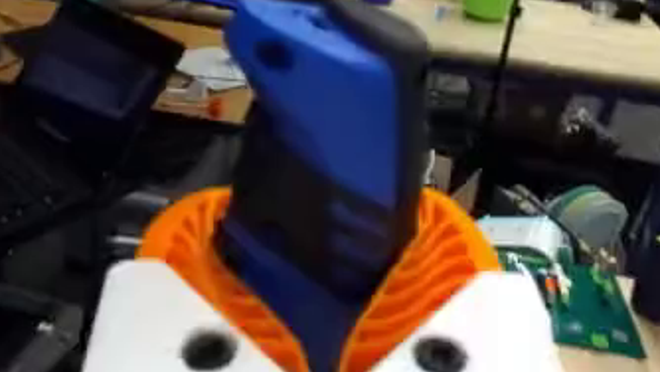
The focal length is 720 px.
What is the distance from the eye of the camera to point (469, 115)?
3.737 metres

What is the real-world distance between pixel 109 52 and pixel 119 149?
0.165m

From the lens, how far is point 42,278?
1899mm

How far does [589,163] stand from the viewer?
3.087 meters

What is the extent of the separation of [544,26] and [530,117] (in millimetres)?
507

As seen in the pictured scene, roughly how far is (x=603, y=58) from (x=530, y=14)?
22.92 inches

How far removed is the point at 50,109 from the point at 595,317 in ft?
2.666

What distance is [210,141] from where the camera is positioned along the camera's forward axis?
5.874ft

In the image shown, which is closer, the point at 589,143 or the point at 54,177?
the point at 54,177

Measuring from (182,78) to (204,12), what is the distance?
56.1 centimetres

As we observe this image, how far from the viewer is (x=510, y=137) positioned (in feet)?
10.800

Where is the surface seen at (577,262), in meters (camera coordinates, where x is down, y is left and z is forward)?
(0.126, -0.414, 1.237)

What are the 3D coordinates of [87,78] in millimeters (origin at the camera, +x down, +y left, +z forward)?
(-157, 353, 1035)

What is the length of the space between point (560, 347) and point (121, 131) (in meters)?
0.621

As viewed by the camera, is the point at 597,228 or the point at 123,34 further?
the point at 597,228

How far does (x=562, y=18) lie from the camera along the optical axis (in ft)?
10.174

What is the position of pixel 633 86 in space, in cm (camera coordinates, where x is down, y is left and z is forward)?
(-33.9, -102.0, 246.7)

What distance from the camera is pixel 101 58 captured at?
3.391 ft

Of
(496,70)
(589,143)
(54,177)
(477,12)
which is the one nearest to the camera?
(54,177)

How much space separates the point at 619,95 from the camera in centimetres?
249.4

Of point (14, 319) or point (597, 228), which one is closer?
point (14, 319)

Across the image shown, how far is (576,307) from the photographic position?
95.8 cm

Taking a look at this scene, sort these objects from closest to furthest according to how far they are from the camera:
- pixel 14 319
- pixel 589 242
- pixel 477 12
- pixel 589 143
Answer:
pixel 14 319 < pixel 589 242 < pixel 477 12 < pixel 589 143
